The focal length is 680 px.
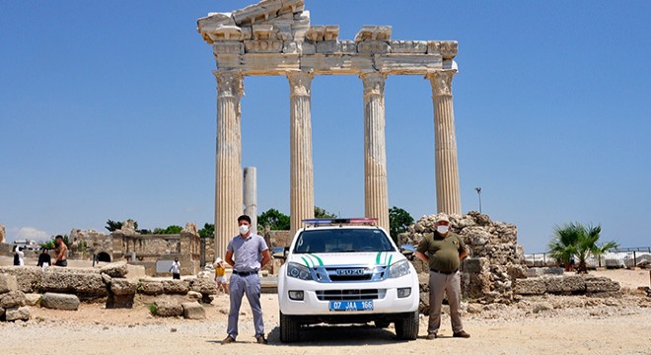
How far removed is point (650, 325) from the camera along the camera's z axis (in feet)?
36.1

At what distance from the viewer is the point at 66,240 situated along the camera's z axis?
222ft

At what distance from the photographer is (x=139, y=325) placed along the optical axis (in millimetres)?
12539

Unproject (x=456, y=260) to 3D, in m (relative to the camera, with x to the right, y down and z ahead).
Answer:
(1.91, 1.22, 9.99)

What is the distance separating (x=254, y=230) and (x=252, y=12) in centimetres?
944

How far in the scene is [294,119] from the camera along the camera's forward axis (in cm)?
2953

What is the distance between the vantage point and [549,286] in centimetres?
1631

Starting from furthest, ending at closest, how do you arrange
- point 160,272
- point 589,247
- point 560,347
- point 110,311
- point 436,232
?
point 160,272
point 589,247
point 110,311
point 436,232
point 560,347

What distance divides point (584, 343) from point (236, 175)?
70.8 ft

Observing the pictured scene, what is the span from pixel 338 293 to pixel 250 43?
2182 cm

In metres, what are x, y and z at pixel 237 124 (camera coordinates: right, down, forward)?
(-3.83, -2.29, 29.64)

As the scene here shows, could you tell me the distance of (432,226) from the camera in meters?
16.2

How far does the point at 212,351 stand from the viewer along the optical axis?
8.59 m

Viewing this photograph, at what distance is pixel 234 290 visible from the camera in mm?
9734

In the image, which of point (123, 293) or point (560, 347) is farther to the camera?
point (123, 293)

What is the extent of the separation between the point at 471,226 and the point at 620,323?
16.3 feet

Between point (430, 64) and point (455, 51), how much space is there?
1.25 m

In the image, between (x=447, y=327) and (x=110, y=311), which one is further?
(x=110, y=311)

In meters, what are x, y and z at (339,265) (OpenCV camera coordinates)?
(0.19, 1.20, 9.27)

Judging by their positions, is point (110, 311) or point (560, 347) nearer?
point (560, 347)

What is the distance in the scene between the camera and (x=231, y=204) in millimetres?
28938

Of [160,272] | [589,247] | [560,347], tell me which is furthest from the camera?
[160,272]

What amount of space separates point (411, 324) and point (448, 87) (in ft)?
72.3
